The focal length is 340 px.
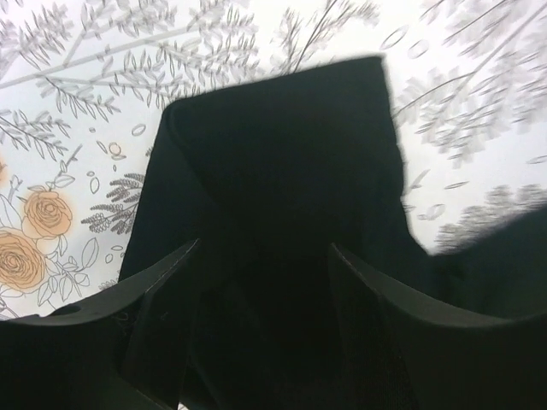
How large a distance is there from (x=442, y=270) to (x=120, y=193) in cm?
16.9

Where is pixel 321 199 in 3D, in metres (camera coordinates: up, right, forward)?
(0.004, 0.026, 0.161)

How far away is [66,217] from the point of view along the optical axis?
18.1 cm

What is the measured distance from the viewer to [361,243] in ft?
0.544

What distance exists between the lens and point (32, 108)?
0.538 feet

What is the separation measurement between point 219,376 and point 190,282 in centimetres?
7.9

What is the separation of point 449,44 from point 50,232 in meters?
0.219

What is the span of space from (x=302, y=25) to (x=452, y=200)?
10.6cm

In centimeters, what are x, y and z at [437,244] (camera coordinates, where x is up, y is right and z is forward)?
(-1.8, 8.5, 16.7)

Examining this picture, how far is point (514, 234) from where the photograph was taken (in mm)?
159

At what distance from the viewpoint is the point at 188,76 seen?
153 mm

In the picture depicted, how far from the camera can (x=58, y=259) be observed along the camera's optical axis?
0.624 feet

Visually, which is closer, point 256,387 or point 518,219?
point 518,219

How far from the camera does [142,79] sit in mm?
155

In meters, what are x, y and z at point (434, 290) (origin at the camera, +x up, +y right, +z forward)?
(-0.042, 0.084, 0.167)

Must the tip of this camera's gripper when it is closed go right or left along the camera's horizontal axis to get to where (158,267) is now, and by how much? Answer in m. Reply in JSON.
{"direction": "left", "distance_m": 0.034}

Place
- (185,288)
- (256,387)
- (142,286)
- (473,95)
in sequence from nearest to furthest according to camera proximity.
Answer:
(142,286) < (185,288) < (473,95) < (256,387)

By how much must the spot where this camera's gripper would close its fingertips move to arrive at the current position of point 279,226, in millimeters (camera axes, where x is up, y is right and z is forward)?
(9, 7, 17)

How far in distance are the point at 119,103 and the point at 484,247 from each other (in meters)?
0.190

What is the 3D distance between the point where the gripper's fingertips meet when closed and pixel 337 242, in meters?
0.040

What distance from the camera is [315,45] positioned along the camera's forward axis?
144 mm

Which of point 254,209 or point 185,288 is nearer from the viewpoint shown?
point 185,288

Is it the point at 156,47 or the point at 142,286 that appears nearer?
the point at 142,286

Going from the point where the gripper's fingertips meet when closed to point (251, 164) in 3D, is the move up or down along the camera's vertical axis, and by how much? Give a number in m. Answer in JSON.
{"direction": "up", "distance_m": 0.039}

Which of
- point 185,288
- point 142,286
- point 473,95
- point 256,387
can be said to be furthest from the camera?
point 256,387

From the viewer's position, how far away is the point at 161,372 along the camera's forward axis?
9.4cm

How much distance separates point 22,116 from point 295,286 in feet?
0.533
